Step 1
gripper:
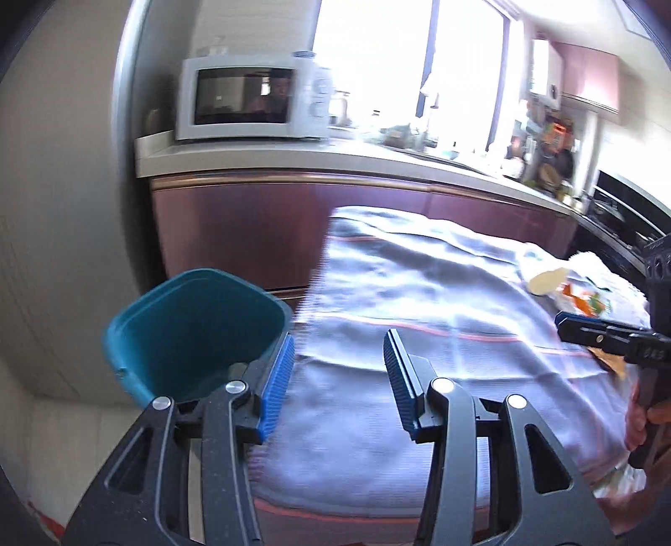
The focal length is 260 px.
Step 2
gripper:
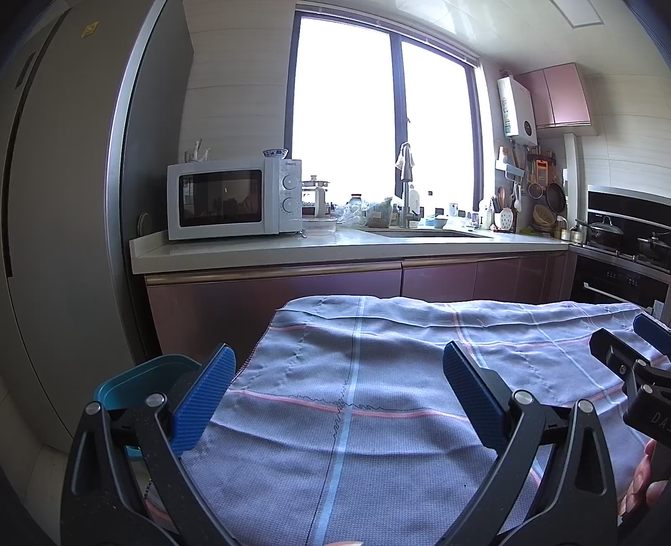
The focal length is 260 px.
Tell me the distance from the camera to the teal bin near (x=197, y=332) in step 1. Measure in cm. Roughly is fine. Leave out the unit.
35

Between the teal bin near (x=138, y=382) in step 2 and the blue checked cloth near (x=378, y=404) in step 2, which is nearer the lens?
blue checked cloth

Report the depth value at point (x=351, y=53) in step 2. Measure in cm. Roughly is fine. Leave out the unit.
117

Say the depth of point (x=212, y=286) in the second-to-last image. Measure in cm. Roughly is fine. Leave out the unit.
33

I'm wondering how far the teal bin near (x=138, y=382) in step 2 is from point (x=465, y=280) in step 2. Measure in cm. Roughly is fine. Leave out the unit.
98

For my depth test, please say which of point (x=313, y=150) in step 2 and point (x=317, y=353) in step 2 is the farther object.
point (x=313, y=150) in step 2

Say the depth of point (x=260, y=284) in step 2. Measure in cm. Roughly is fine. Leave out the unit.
62

